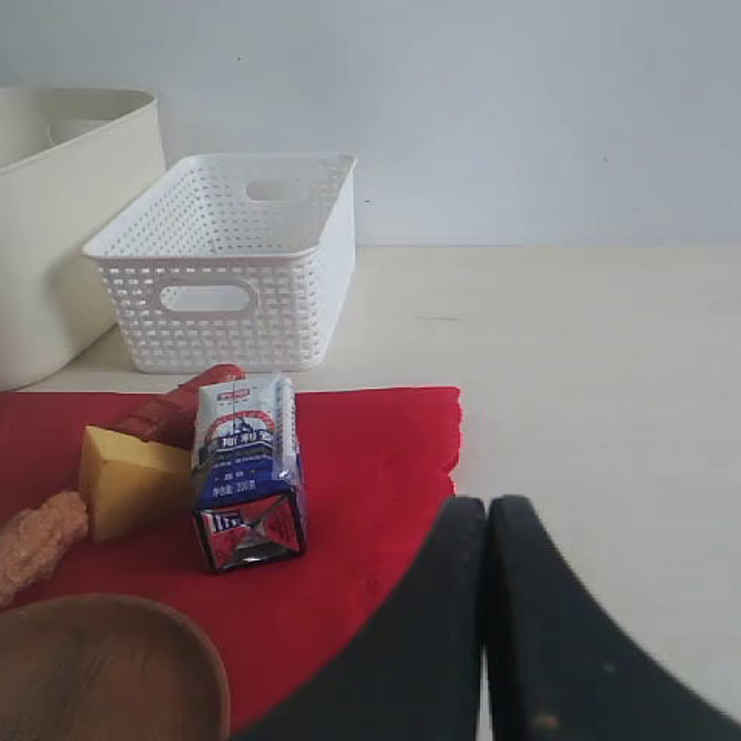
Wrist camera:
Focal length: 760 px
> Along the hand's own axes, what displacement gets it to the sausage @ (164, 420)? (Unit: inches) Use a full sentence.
In the end effector's own frame, reaching the sausage @ (164, 420) takes a move of 6.9in to the left, 4.6in down and 11.3in forward.
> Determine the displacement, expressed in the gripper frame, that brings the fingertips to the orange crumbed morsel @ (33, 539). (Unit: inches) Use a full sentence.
The hand-frame displacement from the fingertips to the orange crumbed morsel @ (33, 539) is 7.9in to the left, 5.2in down and 7.7in forward.
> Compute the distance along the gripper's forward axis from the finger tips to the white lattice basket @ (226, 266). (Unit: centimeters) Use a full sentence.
Looking down the gripper's axis, the fingertips are behind the white lattice basket @ (226, 266) by 35.7cm.
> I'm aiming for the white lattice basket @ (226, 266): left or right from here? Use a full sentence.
With respect to the fingers, the white lattice basket @ (226, 266) is located on the left.
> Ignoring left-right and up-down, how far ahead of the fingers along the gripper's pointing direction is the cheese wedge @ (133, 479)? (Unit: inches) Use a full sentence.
For the fingertips to be even with the cheese wedge @ (133, 479), the arm must advance 9.1in.
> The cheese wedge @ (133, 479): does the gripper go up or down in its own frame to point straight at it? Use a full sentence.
To aim directly at the cheese wedge @ (133, 479), the end effector must shift, in its own frame, down.
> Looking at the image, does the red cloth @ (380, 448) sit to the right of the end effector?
No.
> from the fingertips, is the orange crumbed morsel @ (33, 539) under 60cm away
Yes.
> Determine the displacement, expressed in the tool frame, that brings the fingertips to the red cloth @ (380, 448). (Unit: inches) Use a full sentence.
In the gripper's frame, the offset from the fingertips to the red cloth @ (380, 448) is 2.2in to the left, 5.3in down and 11.1in forward.
